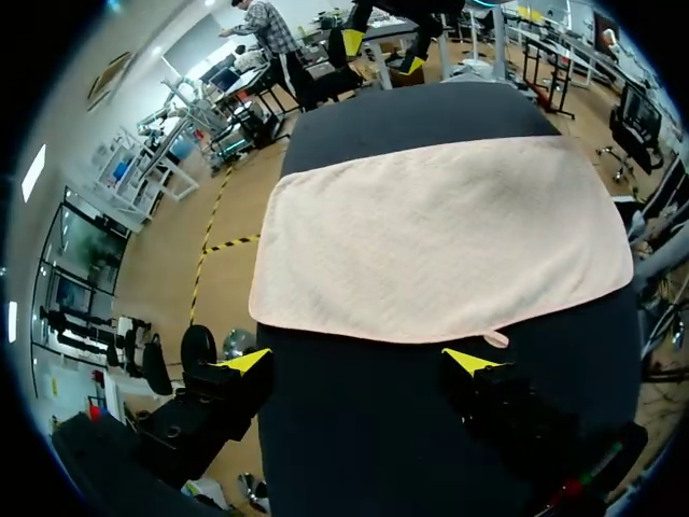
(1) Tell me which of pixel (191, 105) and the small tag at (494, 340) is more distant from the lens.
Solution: Pixel (191, 105)
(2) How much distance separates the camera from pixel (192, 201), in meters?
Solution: 1.988 meters
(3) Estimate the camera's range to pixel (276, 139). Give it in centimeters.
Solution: 181.6 centimeters
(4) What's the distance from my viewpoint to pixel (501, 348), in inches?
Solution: 9.1 inches
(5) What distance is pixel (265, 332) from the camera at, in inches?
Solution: 13.3 inches
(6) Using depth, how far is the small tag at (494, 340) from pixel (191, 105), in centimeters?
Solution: 278.4 centimeters
